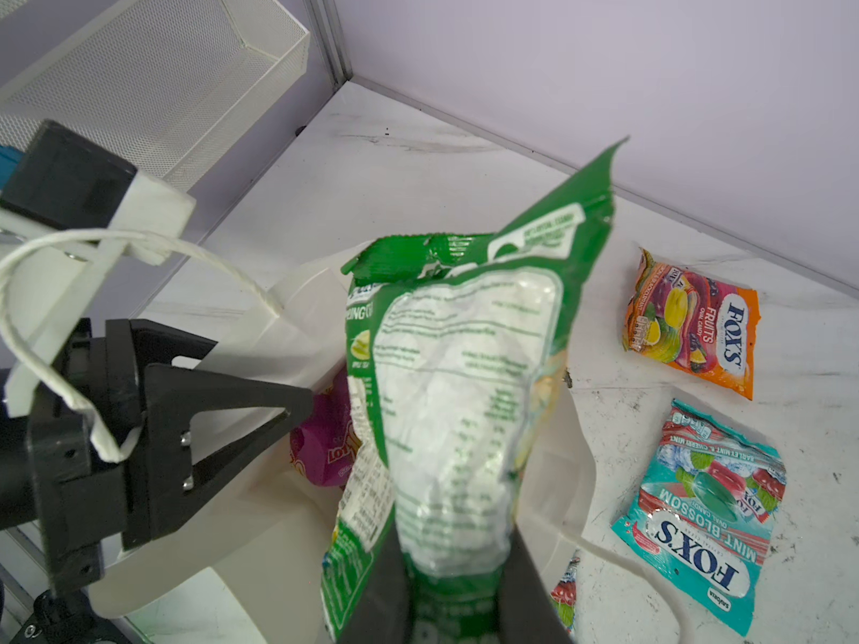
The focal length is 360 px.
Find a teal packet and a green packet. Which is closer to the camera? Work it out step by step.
Teal packet: pixel (699, 521), depth ≈ 35.4 cm
Green packet: pixel (463, 307), depth ≈ 7.3 cm
Comparison: 7.3 < 35.4
Answer: green packet
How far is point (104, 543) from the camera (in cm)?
15.0
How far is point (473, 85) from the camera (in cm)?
55.3
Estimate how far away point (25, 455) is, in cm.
12.8
